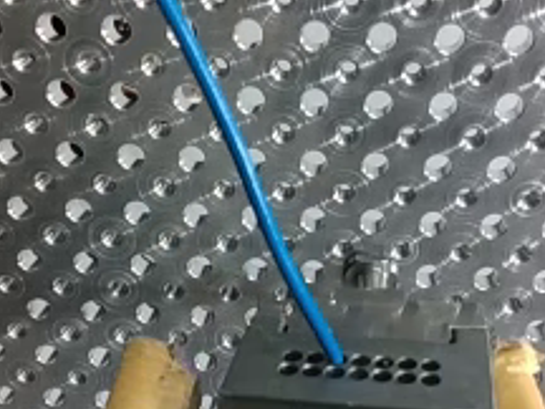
The surface at (x=64, y=135) has a depth from the camera of 262 mm.
The surface at (x=124, y=180) has a depth from the camera of 266 mm.
The surface at (x=470, y=127) has a depth from the camera of 245 mm.
The surface at (x=273, y=183) has a depth from the camera of 261 mm.
The surface at (x=64, y=354) has a depth from the camera of 299 mm.
The surface at (x=442, y=8) has a depth from the camera of 231 mm.
The distance of the surface at (x=273, y=183) from the surface at (x=124, y=180) is about 52 mm.
The z-distance from the camera to the surface at (x=107, y=352) is 299 mm.
